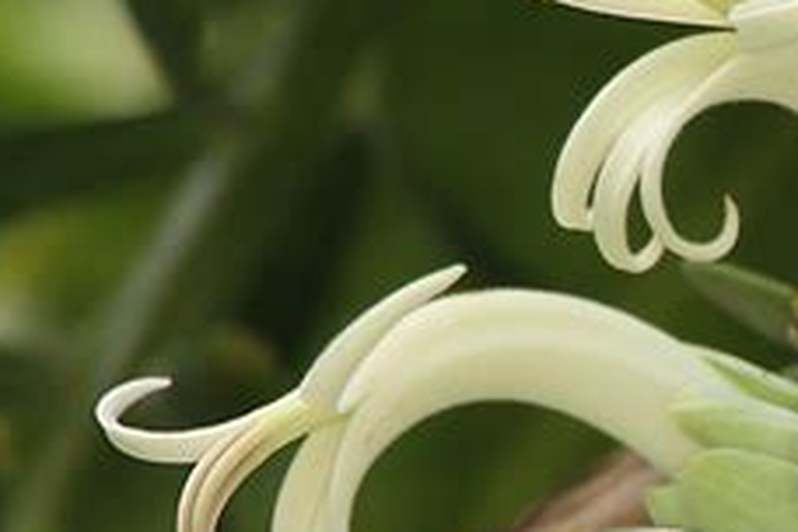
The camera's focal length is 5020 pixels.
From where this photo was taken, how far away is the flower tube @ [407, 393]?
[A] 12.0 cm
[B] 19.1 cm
B
